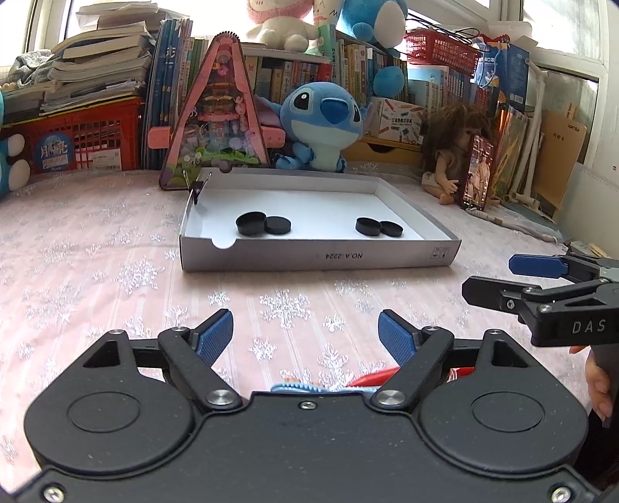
the spot at [115, 305] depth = 18.8 centimetres
the spot at [305, 27] depth estimate = 51.3 centimetres
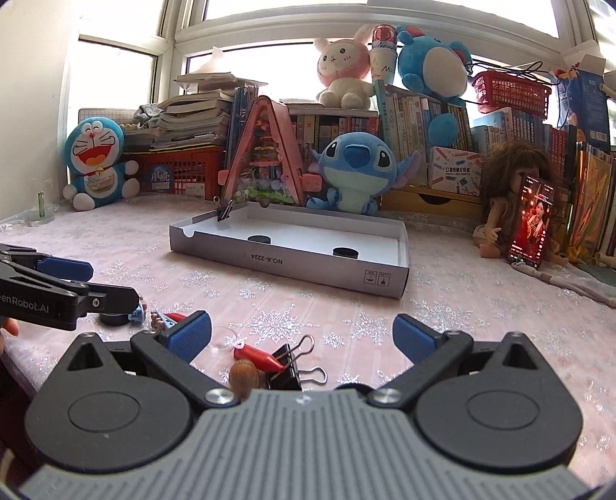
the spot at [225, 474] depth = 3.4 centimetres
the spot at [502, 298] depth estimate = 29.0 centimetres
